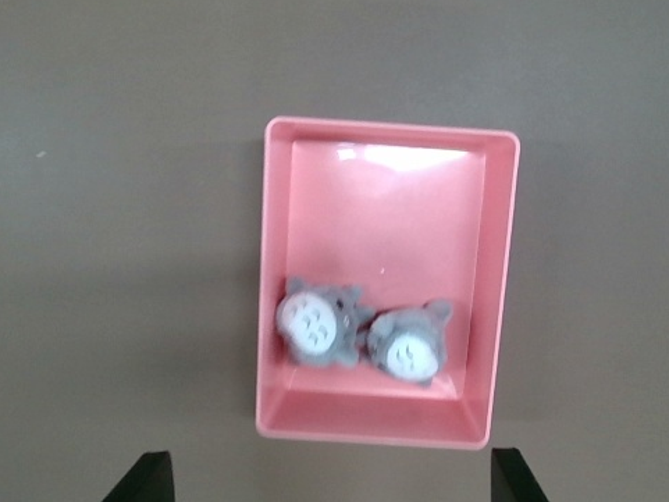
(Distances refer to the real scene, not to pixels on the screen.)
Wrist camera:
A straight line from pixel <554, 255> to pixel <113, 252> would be 510 mm long.
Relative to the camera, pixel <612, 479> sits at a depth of 634 mm.
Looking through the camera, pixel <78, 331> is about 658 mm away.
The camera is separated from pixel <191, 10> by 596 mm.
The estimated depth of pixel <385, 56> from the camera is 587 mm.
